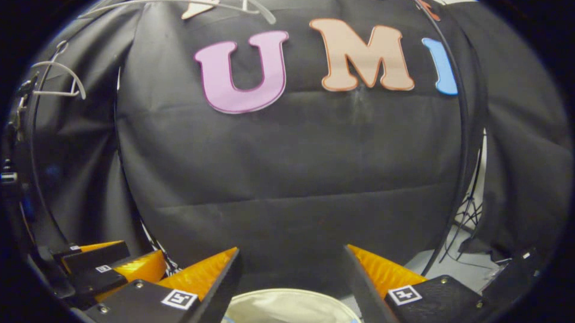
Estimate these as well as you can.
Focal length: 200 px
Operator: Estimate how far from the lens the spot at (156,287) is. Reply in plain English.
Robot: 0.057 meters from the camera.
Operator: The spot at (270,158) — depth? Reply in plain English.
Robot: It's roughly 0.521 meters from the lens.
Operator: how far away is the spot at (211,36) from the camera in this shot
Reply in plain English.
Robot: The camera is 0.475 meters from the spot at (211,36).
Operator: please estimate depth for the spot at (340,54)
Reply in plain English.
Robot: Approximately 0.474 meters.
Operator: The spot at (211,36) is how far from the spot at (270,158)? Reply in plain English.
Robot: Just about 0.525 meters.
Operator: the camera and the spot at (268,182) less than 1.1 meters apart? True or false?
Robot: True
